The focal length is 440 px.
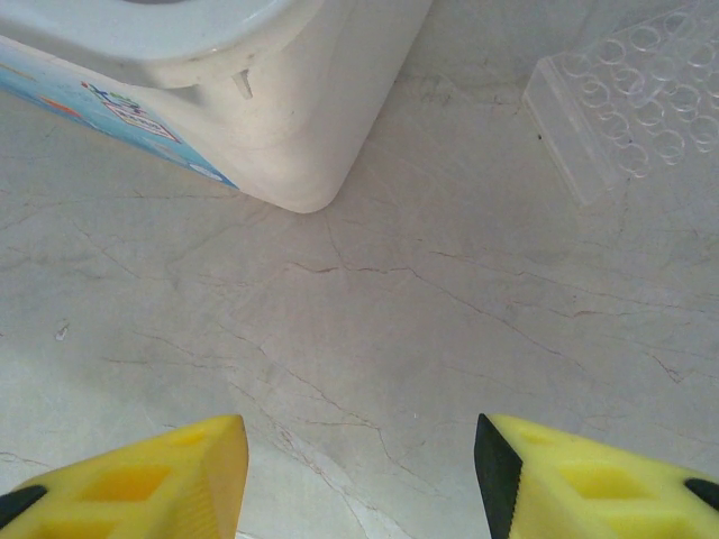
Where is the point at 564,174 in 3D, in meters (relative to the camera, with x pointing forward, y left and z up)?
(0.246, -0.118, 0.054)

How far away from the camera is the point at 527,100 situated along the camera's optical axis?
25.6 centimetres

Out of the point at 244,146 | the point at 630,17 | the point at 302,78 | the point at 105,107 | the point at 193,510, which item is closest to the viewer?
the point at 193,510

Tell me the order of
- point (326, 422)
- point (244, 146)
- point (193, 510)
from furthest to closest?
point (326, 422) > point (244, 146) > point (193, 510)

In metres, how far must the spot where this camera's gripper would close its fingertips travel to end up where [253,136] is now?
0.102

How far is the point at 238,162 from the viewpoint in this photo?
185 mm

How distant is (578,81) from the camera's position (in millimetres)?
225

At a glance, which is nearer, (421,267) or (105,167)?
(421,267)

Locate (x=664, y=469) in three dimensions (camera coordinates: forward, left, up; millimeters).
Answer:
(65, -46, -30)

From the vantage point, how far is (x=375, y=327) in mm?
240

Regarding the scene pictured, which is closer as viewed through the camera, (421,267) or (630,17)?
(421,267)

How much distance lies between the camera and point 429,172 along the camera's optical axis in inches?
10.06

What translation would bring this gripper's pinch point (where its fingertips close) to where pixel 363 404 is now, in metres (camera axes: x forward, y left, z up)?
(0.139, -0.003, -0.035)

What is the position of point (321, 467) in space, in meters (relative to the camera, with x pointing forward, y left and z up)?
(0.227, 0.017, -0.102)

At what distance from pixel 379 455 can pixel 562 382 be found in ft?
0.331

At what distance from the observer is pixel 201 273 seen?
0.838ft

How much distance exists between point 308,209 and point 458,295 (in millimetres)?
95

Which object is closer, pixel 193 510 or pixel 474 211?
pixel 193 510

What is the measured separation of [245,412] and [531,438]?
18.8 centimetres

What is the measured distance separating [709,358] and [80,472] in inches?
10.62

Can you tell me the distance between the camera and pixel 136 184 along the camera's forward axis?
272 millimetres

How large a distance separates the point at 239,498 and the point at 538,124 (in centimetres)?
24.6

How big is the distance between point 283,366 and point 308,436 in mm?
39

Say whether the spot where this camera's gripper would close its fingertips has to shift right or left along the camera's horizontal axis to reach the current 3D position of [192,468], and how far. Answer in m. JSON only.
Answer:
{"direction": "left", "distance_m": 0.026}

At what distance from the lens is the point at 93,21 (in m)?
0.086

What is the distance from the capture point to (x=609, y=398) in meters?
0.221

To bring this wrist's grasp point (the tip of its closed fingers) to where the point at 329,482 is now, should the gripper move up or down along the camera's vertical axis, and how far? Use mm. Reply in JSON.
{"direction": "down", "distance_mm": 73}
